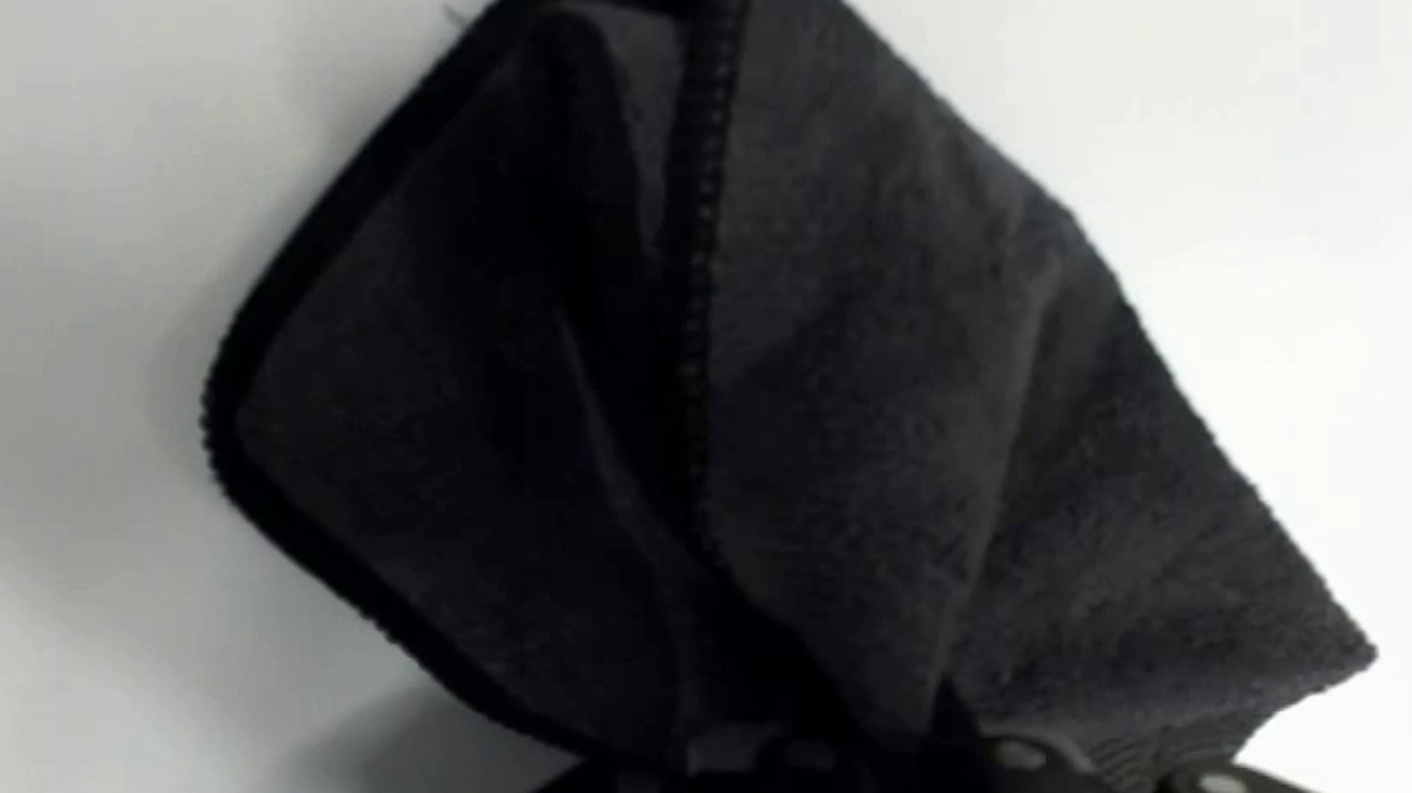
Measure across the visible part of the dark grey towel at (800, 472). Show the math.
Physical size: about 9.5 cm
Edge pixels: (552, 738), (1053, 201)
Size in the image = sqrt((1053 - 552)^2 + (738 - 201)^2) = 734 px
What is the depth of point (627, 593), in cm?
15.5
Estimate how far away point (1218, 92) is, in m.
0.187
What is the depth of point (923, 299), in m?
0.144
